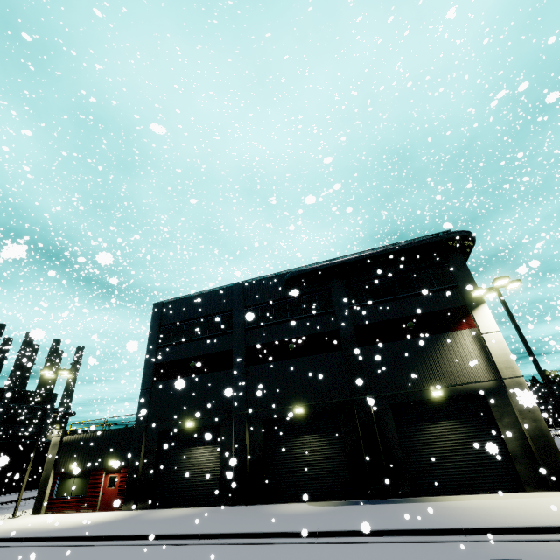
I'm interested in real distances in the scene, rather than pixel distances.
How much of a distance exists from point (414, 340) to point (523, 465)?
732cm

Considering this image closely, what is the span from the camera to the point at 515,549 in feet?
26.6

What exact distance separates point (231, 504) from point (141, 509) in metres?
6.43

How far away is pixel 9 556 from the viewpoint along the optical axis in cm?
1223

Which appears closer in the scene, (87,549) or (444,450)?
(87,549)

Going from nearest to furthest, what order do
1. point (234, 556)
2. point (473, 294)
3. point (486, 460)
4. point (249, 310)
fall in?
point (234, 556), point (486, 460), point (473, 294), point (249, 310)

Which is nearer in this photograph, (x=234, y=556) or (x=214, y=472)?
(x=234, y=556)

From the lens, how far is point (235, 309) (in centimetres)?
2250

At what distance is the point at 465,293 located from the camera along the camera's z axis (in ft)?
57.8

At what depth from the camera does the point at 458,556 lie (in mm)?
8023

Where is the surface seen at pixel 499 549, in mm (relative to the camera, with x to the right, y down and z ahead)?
(6422, 7908, 8203)

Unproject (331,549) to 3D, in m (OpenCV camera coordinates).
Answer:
(1.72, 9.07, 9.41)

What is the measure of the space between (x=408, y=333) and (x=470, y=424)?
5.57m

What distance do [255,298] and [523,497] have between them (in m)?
18.2

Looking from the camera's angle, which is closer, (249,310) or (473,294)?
(473,294)

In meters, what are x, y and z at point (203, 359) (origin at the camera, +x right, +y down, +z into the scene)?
(-5.91, 6.12, 21.62)

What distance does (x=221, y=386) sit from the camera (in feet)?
66.1

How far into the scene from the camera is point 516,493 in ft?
43.9

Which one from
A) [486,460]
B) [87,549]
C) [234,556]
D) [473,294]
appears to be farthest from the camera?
[473,294]

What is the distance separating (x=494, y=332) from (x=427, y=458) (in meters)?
8.03

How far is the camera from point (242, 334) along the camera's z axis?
2127cm

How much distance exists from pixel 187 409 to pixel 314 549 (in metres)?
13.2

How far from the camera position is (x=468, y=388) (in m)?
15.5
